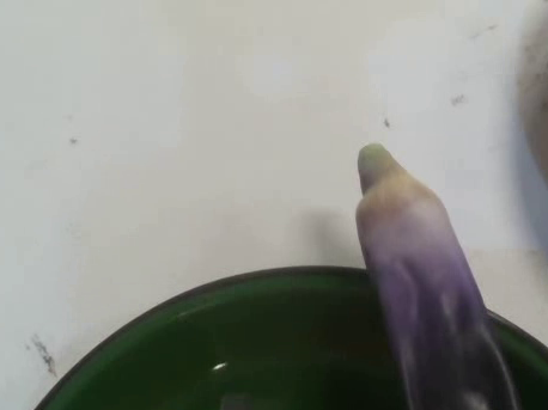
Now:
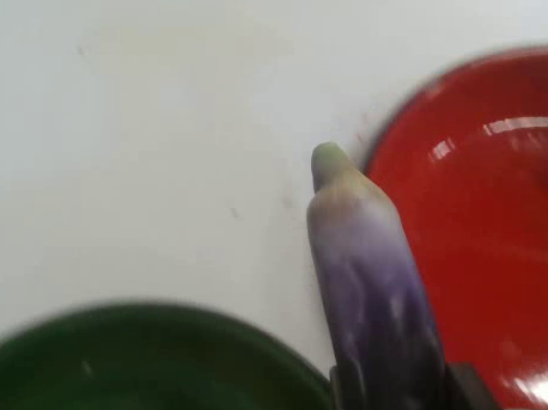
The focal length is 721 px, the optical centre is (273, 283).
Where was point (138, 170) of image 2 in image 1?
[257, 83]
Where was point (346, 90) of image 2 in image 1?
out of view
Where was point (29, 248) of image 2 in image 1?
[134, 200]
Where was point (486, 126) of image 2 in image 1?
out of view
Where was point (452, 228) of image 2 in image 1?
out of view
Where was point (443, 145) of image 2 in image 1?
out of view
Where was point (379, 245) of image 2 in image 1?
moved
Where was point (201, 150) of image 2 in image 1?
[335, 45]
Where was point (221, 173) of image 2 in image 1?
[366, 72]
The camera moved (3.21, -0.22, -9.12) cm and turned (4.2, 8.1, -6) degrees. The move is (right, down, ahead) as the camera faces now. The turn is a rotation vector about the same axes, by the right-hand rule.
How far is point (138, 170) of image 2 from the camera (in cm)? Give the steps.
In image 1: (257, 83)
Lens distortion: small
Without the rotation = (257, 83) rotated by (-4.2, -8.1, 6) degrees = (174, 131)
Disparity in y = 131 - 170 = -39 px
Pixels from centre = 131 - 283 = -152 px
Depth = (focal length * move down - pixels from centre * move ahead) / disparity = (721 * (-0.22) - (-152) * (-9.12)) / (-39) = (-158.62 - 1386.24) / (-39) = -1544.86 / (-39) = 39.6 cm
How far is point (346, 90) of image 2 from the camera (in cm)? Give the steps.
In image 1: out of view, so can't triangulate
Depth ~ 42.9 cm
